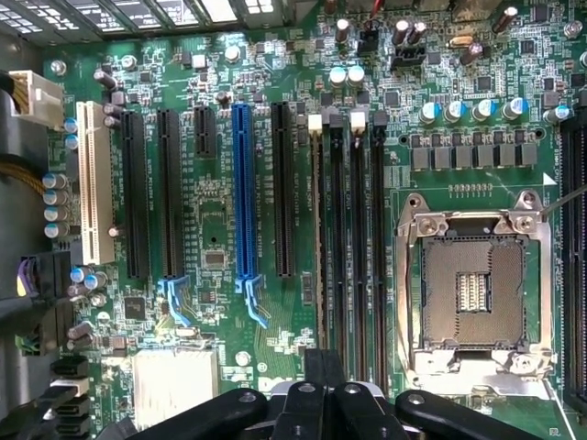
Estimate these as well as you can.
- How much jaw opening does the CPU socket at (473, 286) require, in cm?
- I'd estimate 8 centimeters.
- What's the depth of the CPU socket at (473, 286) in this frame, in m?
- 0.19 meters.
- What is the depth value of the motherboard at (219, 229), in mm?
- The depth is 199 millimeters.
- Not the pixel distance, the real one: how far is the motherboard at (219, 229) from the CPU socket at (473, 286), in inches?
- Close to 5 inches.
